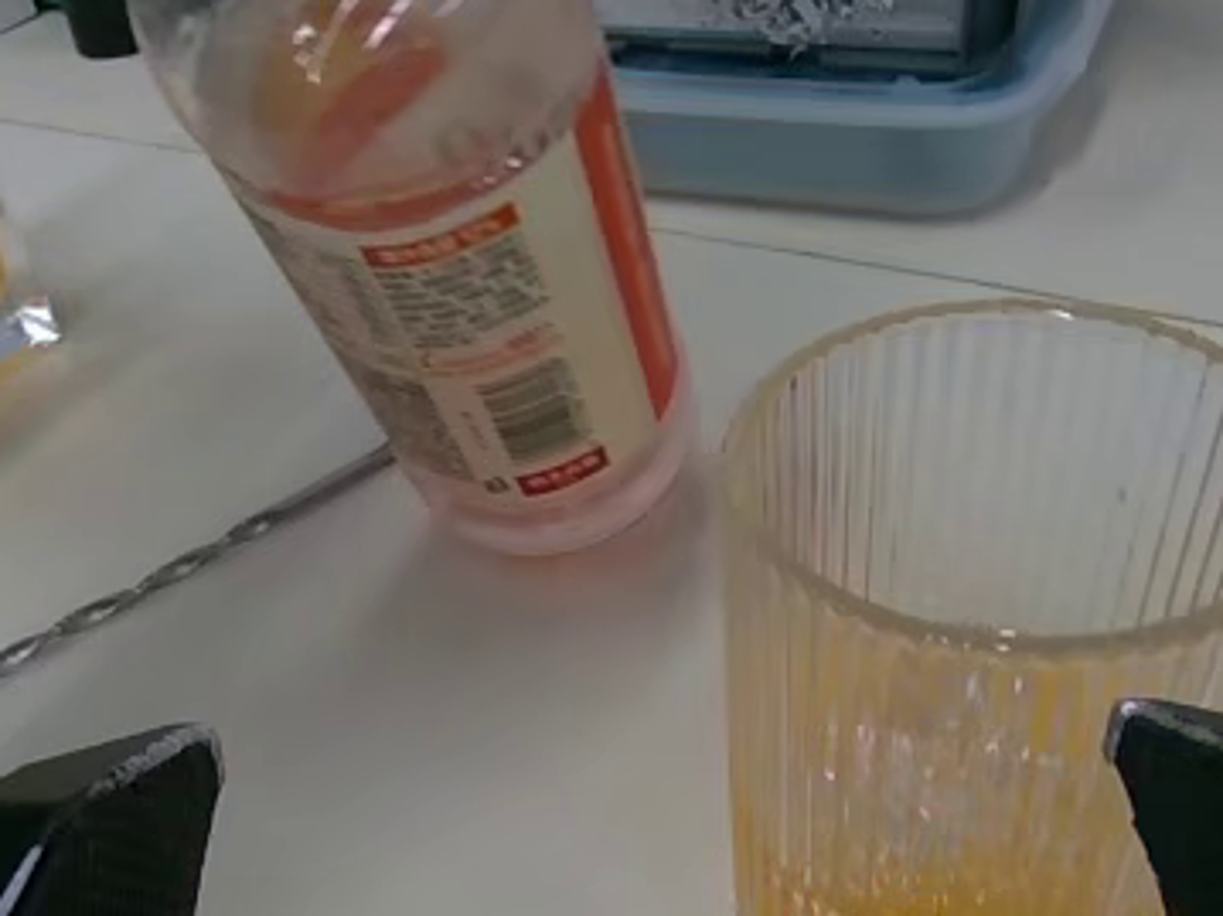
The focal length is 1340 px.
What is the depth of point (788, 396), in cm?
16.9
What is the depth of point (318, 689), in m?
0.272
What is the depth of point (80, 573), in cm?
30.9
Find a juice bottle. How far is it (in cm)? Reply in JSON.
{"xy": [454, 212], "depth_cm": 19.8}
